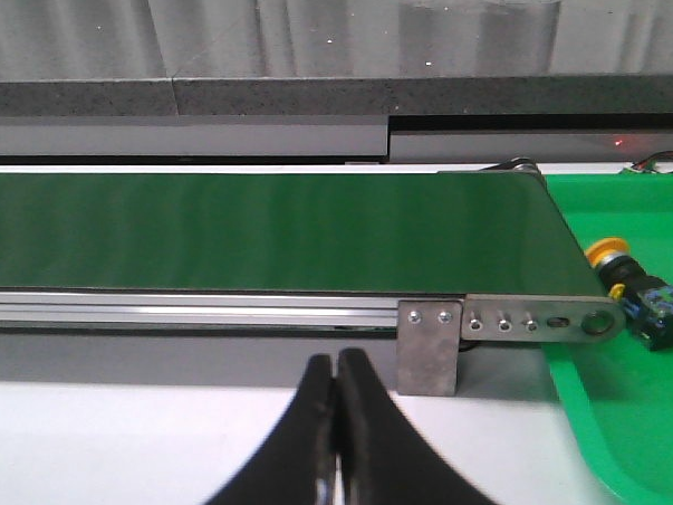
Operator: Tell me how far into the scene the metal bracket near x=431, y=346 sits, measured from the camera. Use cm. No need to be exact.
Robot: 30 cm
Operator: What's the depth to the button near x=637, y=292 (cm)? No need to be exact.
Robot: 35 cm
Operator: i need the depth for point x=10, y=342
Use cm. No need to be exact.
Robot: 37 cm
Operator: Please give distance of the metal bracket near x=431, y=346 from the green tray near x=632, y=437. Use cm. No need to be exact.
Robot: 11 cm
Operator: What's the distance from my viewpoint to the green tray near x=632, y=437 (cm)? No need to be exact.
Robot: 29 cm
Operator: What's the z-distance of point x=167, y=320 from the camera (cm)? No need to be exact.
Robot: 31 cm
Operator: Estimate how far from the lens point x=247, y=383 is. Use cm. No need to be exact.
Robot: 34 cm
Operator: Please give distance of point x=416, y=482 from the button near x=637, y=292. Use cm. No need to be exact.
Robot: 33 cm
